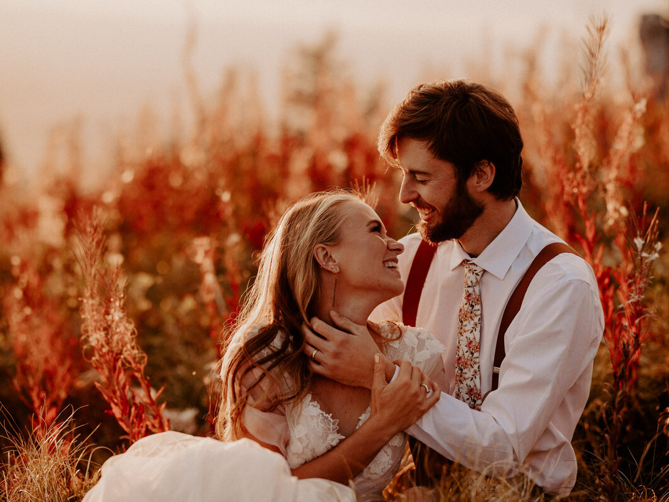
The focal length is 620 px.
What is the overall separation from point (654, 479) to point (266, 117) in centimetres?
635

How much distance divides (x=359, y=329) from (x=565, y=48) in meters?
4.66

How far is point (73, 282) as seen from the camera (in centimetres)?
486

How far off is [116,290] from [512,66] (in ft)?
17.2

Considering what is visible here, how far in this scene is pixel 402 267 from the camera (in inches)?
122

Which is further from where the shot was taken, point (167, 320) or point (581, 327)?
point (167, 320)

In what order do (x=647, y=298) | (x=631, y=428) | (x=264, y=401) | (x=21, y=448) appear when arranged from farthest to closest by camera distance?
(x=647, y=298) → (x=631, y=428) → (x=21, y=448) → (x=264, y=401)

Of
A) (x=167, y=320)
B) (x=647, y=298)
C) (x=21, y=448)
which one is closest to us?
(x=21, y=448)

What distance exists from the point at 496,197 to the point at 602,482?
4.17 ft

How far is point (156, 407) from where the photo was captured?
2.71 metres

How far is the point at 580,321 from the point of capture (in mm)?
2384

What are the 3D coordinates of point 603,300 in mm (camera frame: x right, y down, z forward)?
(1252, 232, 2877)

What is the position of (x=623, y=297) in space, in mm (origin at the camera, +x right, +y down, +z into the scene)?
(1300, 207, 2779)

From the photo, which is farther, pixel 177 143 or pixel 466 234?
pixel 177 143

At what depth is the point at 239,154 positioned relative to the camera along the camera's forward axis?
24.1 ft

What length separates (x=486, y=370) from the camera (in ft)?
8.56

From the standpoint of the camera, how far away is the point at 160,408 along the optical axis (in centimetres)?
271

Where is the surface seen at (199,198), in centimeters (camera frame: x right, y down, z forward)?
(-132, -51, 609)

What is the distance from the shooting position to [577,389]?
2544mm

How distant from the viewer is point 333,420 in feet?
7.68

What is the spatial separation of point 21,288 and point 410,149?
2.85 metres

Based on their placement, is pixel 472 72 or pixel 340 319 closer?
pixel 340 319

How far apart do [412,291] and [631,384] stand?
1.21 metres
